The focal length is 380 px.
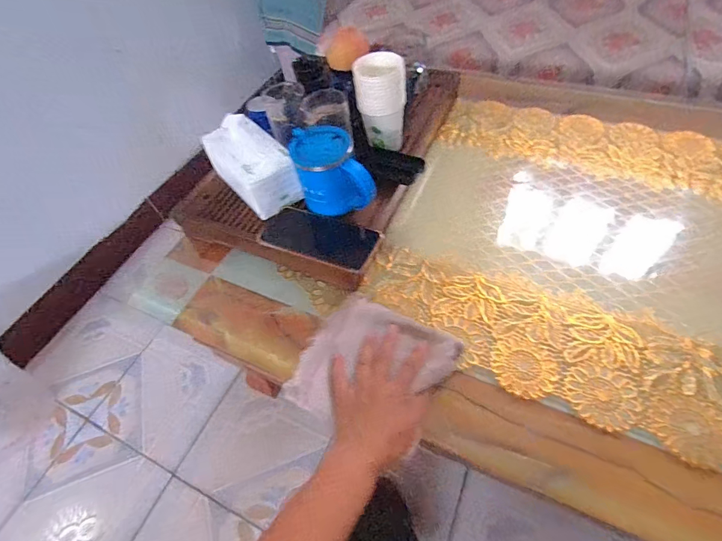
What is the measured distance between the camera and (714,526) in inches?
14.49

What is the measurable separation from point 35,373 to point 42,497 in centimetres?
27.6

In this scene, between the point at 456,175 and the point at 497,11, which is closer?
the point at 456,175

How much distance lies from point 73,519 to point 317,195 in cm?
88.3

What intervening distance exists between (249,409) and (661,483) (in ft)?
2.61

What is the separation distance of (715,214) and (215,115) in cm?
138.6

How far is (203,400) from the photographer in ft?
3.11

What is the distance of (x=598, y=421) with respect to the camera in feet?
1.38

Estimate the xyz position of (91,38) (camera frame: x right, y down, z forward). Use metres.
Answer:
(-0.761, -0.655, 1.072)

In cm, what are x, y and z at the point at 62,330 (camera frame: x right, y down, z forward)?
(-84.1, 16.9, 107.0)

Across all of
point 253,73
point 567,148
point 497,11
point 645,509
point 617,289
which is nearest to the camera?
point 645,509

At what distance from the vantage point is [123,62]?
44.52 inches

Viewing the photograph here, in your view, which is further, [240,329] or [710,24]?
[710,24]

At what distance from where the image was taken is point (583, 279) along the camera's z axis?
53.0 cm

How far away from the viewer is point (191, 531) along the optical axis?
0.80m

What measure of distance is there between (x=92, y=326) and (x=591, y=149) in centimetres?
128.3

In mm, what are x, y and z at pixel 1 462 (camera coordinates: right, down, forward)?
(-807, 432, 851)

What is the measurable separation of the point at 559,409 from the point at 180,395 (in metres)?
0.88

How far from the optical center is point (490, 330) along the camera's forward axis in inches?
19.60

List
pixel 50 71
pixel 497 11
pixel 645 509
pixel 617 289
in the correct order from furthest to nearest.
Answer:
pixel 497 11 > pixel 50 71 > pixel 617 289 > pixel 645 509

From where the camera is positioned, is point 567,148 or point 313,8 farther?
point 313,8

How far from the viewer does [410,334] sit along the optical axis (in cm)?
48.5

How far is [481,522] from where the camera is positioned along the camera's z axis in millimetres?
735
